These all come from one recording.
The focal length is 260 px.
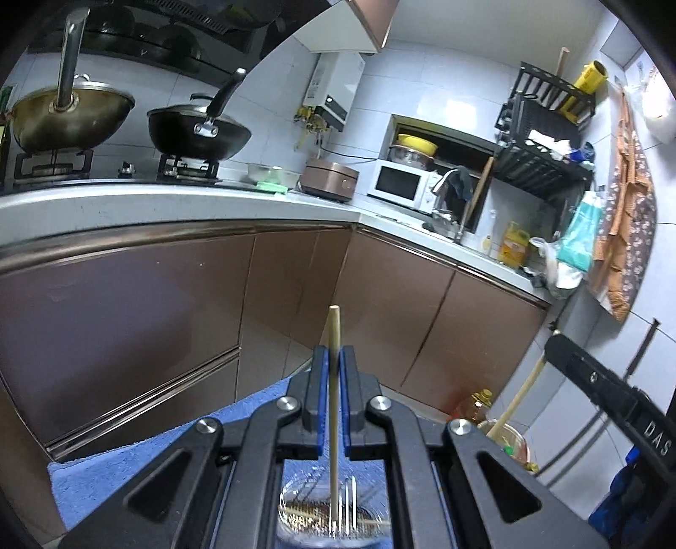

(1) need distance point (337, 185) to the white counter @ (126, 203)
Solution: Approximately 120.2 cm
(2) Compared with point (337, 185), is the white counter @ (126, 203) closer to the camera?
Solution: Yes
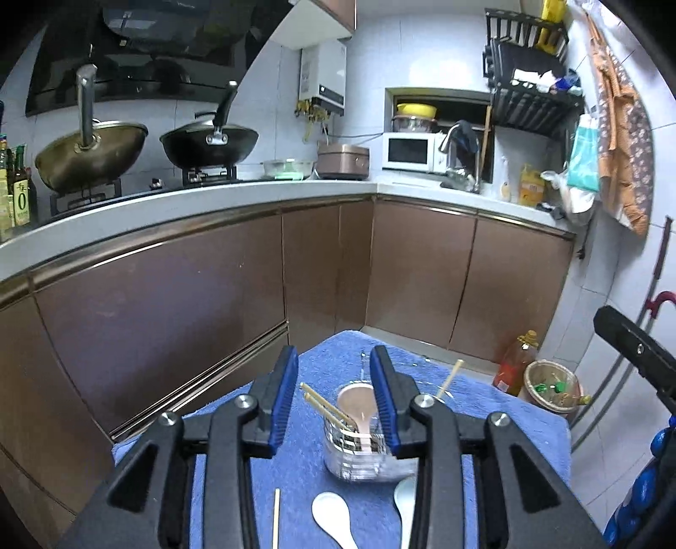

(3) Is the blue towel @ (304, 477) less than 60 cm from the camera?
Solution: Yes
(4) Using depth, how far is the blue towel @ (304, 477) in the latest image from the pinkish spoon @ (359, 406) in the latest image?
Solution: Approximately 14.4 cm
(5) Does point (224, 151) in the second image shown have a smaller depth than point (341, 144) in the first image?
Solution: Yes
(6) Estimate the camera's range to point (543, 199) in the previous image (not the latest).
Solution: Approximately 106.1 cm
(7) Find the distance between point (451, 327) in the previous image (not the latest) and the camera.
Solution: Approximately 98.3 cm
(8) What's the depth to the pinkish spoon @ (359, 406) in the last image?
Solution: Approximately 26.8 cm
